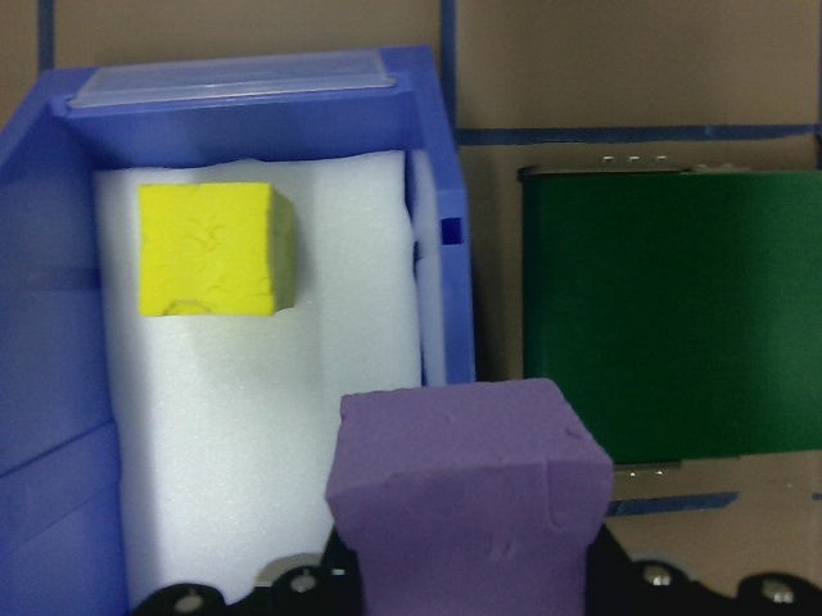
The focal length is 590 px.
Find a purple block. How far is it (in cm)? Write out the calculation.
Location: (469, 490)
Edge pixels: (326, 497), (609, 497)
Size in pixels = 609 − 326 = 283 px
Physical size ≈ 5.8 cm
Depth = focal length × physical size ÷ size in pixels = 590 × 5.8 ÷ 283 = 12.1 cm
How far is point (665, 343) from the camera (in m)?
0.304
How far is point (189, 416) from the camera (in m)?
0.325
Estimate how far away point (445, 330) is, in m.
0.232
